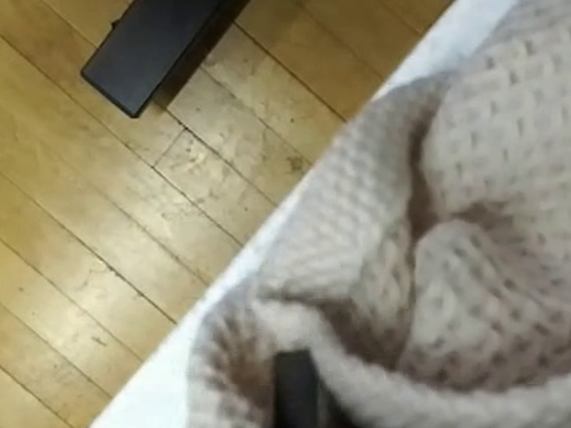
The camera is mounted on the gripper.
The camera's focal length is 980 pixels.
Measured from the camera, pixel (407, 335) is 14.4 cm away.
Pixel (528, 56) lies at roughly 14.8 cm from the camera.
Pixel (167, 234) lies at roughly 105.7 cm from the camera.
